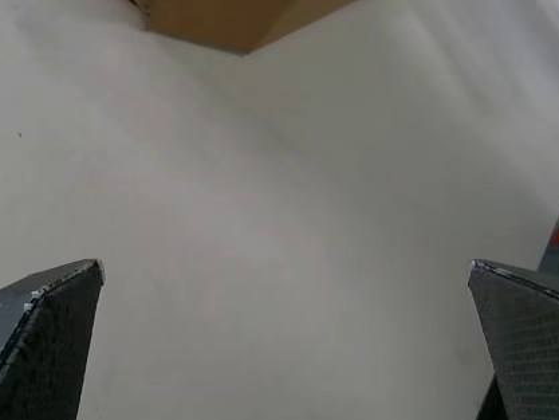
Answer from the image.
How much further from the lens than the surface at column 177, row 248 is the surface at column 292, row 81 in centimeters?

5.6 centimeters

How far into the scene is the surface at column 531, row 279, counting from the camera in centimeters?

8.7 centimeters

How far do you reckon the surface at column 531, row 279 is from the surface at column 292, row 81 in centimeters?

13.6 centimeters

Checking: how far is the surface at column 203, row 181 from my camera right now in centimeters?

16.5 centimeters

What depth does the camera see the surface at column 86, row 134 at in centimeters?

14.5 centimeters

